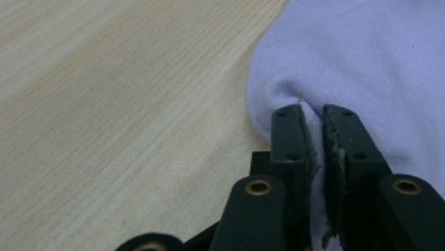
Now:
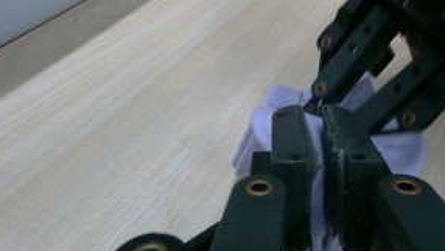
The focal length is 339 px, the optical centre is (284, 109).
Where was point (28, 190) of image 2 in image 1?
out of view
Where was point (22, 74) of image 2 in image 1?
out of view
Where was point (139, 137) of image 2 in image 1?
[87, 102]
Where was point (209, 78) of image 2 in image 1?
[199, 13]
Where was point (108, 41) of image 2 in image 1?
out of view
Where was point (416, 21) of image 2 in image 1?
moved
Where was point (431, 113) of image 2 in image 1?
moved
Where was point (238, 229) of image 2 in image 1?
on the gripper
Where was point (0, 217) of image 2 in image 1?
out of view
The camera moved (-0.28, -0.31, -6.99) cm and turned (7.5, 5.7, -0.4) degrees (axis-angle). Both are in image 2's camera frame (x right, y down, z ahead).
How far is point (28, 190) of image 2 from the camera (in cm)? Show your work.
In image 1: out of view, so can't triangulate
Depth ≈ 15.3 cm
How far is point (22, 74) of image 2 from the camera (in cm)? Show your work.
In image 1: out of view, so can't triangulate
Depth ≈ 18.6 cm
